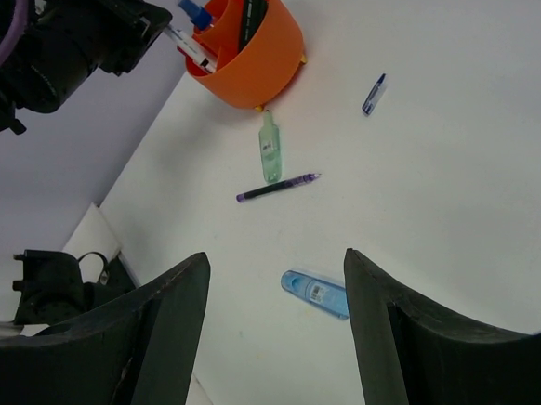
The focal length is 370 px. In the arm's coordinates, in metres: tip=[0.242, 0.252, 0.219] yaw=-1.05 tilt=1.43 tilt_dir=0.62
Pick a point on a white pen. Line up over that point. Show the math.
White pen: pixel (187, 44)
Spot straight below the gripper: (425, 337)
Gap right in the image ≈ -0.194 m
Gap up in the image ≈ 0.369 m
Image right, in the arm's axes = (cos(yaw), sin(yaw)) = (cos(-1.05), sin(-1.05)) = (0.498, -0.867)
Image up, in the arm's axes = (-sin(yaw), cos(yaw)) = (0.867, 0.498)
Move = gap right * image right + gap up * image up = -0.194 * (0.498, -0.867) + 0.369 * (0.867, 0.498) = (0.223, 0.352) m
Target = tip + move = (0.242, 0.252) + (0.223, 0.352) = (0.465, 0.604) m
Distance to move = sqrt(0.223^2 + 0.352^2) = 0.417 m
Lined up before moving (within 0.02 m)? 0.417 >= 0.02, so no
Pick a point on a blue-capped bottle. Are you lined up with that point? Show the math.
Blue-capped bottle: pixel (327, 296)
Spot straight below the gripper: (425, 337)
Gap right in the image ≈ -0.078 m
Gap up in the image ≈ 0.043 m
Image right, in the arm's axes = (cos(yaw), sin(yaw)) = (cos(-1.05), sin(-1.05)) = (0.498, -0.867)
Image up, in the arm's axes = (-sin(yaw), cos(yaw)) = (0.867, 0.498)
Move = gap right * image right + gap up * image up = -0.078 * (0.498, -0.867) + 0.043 * (0.867, 0.498) = (-0.002, 0.089) m
Target = tip + move = (0.242, 0.252) + (-0.002, 0.089) = (0.240, 0.341) m
Distance to move = sqrt((-0.002)^2 + 0.089^2) = 0.089 m
Lined up (within 0.02 m)? 0.089 >= 0.02, so no
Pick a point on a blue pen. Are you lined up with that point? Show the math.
Blue pen: pixel (378, 88)
Spot straight below the gripper: (425, 337)
Gap right in the image ≈ 0.005 m, after correcting for the viewing angle (in raw pixels, the point is left of the landing spot)
Gap up in the image ≈ 0.259 m
Image right, in the arm's axes = (cos(yaw), sin(yaw)) = (cos(-1.05), sin(-1.05)) = (0.498, -0.867)
Image up, in the arm's axes = (-sin(yaw), cos(yaw)) = (0.867, 0.498)
Move = gap right * image right + gap up * image up = 0.005 * (0.498, -0.867) + 0.259 * (0.867, 0.498) = (0.227, 0.125) m
Target = tip + move = (0.242, 0.252) + (0.227, 0.125) = (0.469, 0.377) m
Distance to move = sqrt(0.227^2 + 0.125^2) = 0.259 m
Lined up (within 0.02 m)? 0.259 >= 0.02, so no
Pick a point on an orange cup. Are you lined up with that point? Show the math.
Orange cup: pixel (251, 76)
Spot straight below the gripper: (425, 337)
Gap right in the image ≈ -0.126 m
Gap up in the image ≈ 0.307 m
Image right, in the arm's axes = (cos(yaw), sin(yaw)) = (cos(-1.05), sin(-1.05)) = (0.498, -0.867)
Image up, in the arm's axes = (-sin(yaw), cos(yaw)) = (0.867, 0.498)
Move = gap right * image right + gap up * image up = -0.126 * (0.498, -0.867) + 0.307 * (0.867, 0.498) = (0.203, 0.262) m
Target = tip + move = (0.242, 0.252) + (0.203, 0.262) = (0.445, 0.514) m
Distance to move = sqrt(0.203^2 + 0.262^2) = 0.331 m
Lined up (within 0.02 m)? 0.331 >= 0.02, so no
